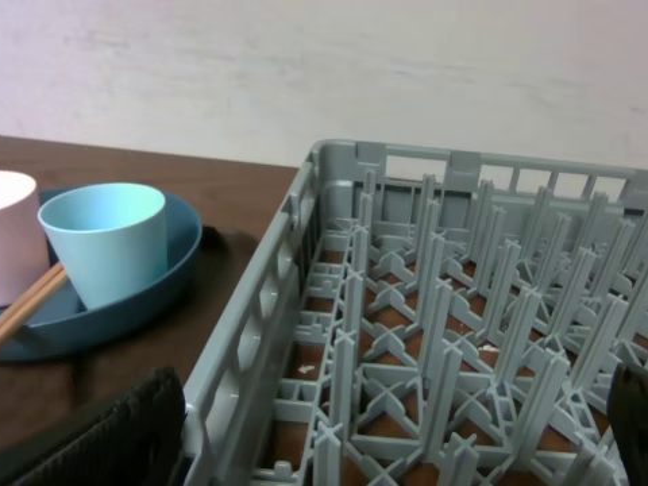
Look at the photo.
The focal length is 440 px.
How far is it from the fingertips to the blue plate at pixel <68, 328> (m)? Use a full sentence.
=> From the end effector fingertips to the blue plate at pixel <68, 328> it is 0.260 metres.
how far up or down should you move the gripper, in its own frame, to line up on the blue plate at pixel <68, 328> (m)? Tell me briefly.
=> You'd move 0.088 metres down.
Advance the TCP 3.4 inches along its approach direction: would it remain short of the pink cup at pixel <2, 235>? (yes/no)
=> yes
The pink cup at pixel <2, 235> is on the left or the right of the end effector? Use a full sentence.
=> The lateral correction needed for the pink cup at pixel <2, 235> is to the left.
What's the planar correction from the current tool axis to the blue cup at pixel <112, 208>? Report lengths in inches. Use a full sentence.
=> The gripper should go 8.1 inches to the left and 1.6 inches down.
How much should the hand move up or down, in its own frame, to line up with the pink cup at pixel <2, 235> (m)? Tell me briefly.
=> It's 0.046 metres down.
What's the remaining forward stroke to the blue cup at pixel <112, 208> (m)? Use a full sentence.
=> Ignoring sideways offset, the blue cup at pixel <112, 208> is ahead of the fingertips along the approach axis by 0.232 metres.
